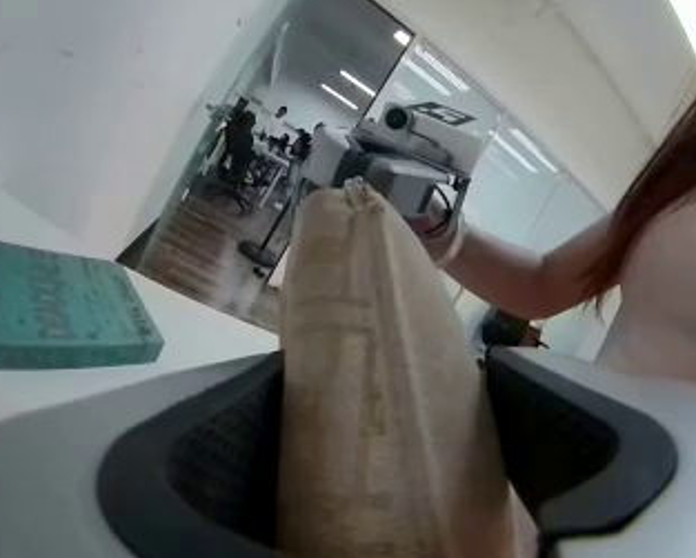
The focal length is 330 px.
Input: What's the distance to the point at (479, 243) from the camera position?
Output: The point at (479, 243) sits about 344 millimetres away.
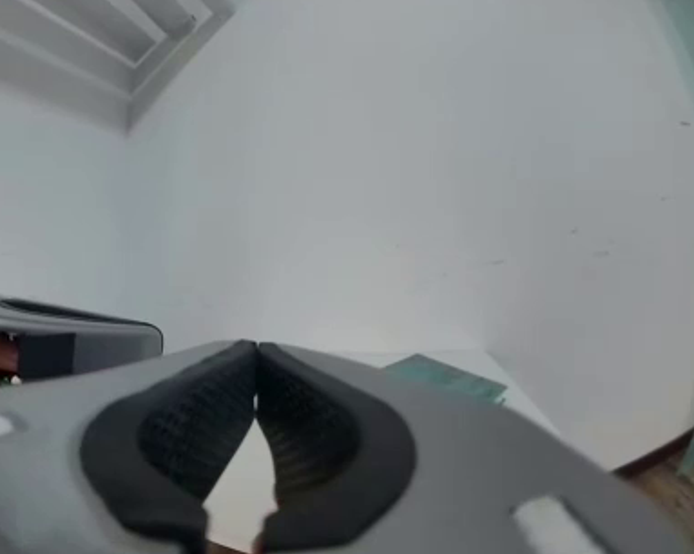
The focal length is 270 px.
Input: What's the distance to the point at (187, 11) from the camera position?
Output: The point at (187, 11) sits about 648 millimetres away.
